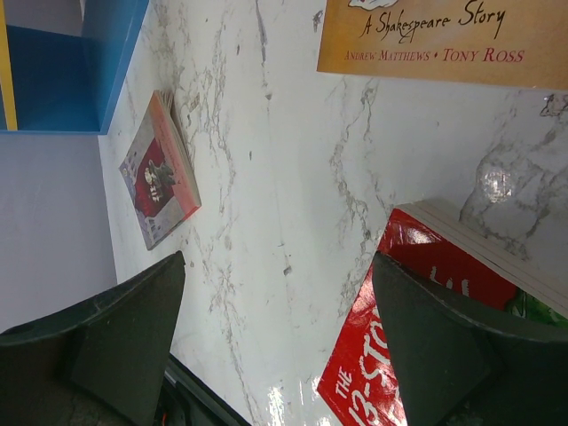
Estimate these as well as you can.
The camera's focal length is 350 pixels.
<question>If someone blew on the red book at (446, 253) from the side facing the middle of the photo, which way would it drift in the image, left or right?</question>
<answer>Right.</answer>
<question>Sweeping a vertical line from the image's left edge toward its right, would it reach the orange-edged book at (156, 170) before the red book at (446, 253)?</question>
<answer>Yes.</answer>
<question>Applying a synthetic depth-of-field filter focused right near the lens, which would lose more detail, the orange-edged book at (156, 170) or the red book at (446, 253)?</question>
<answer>The orange-edged book.</answer>
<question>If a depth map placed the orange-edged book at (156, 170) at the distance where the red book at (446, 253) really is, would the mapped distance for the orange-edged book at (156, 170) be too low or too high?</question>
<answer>Too low.</answer>
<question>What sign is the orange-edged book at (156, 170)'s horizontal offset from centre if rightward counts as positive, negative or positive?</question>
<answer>Negative.</answer>
